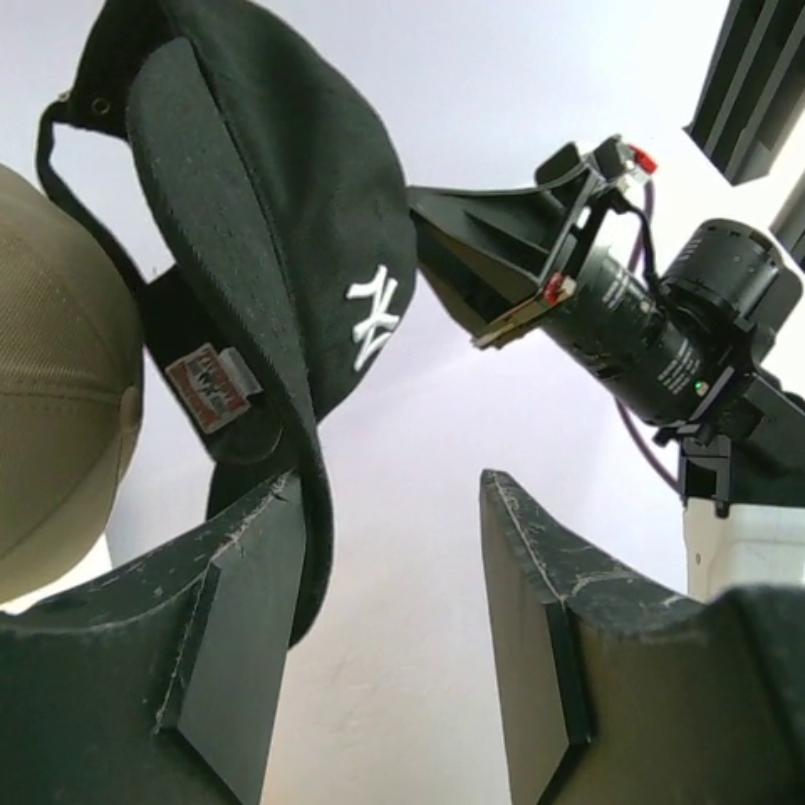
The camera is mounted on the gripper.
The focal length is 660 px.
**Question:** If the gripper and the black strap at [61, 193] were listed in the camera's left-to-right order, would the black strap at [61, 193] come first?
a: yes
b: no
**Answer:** a

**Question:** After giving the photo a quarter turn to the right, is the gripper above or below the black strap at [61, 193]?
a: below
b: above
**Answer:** a

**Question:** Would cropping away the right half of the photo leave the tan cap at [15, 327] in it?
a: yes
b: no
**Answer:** a

